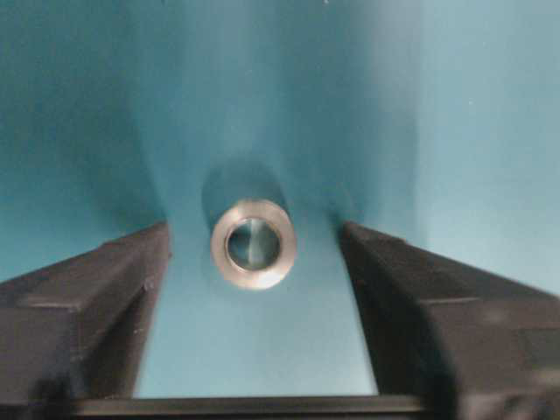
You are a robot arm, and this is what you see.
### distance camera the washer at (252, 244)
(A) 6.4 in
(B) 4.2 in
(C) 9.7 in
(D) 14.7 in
A

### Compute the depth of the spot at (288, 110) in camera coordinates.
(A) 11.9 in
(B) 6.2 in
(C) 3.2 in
B

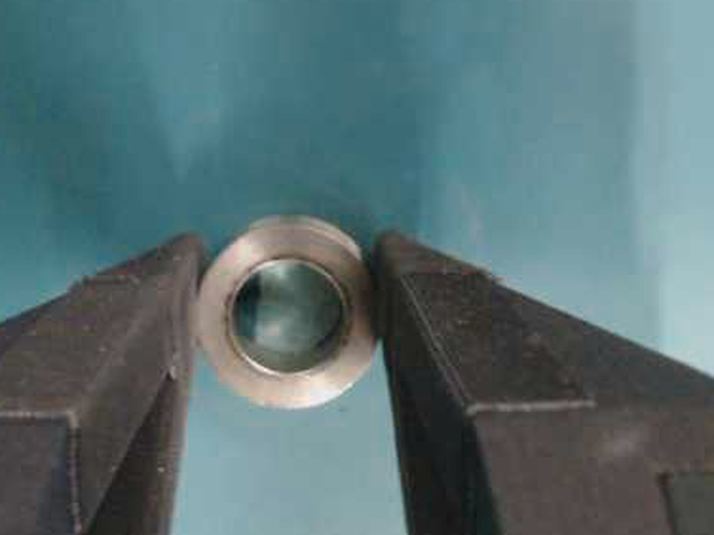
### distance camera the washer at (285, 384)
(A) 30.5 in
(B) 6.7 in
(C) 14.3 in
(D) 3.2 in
B

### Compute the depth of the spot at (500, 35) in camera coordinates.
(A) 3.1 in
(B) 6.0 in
B

